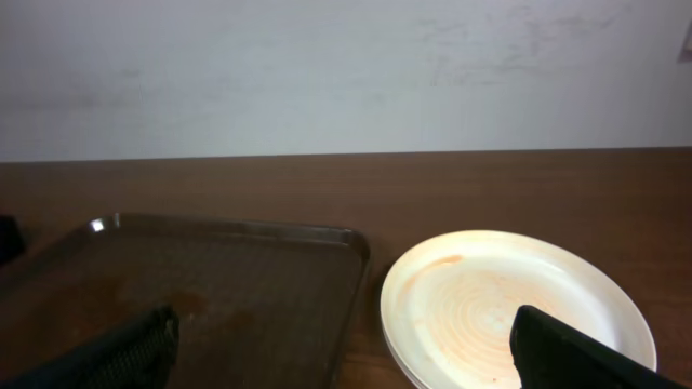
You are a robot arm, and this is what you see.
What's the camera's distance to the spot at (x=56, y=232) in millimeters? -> 486 mm
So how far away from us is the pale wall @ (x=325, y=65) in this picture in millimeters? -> 564 mm
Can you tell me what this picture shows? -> A dark tray and a round cream-coloured plate sit on a brown wooden surface in front of a pale wall, with black gripper fingers at the bottom edge.
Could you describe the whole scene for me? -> A brown wooden surface holds a dark tray with rounded corners on the left and a pale round plate with a brownish streak on the right. Behind them is a plain, slightly marked whitish wall. Two black gripper fingers reach in from the bottom, and part of a black object shows at the left edge.
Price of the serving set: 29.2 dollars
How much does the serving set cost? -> 29.2 dollars
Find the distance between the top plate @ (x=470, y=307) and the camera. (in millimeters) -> 294 mm
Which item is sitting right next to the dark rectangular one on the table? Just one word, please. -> Plate
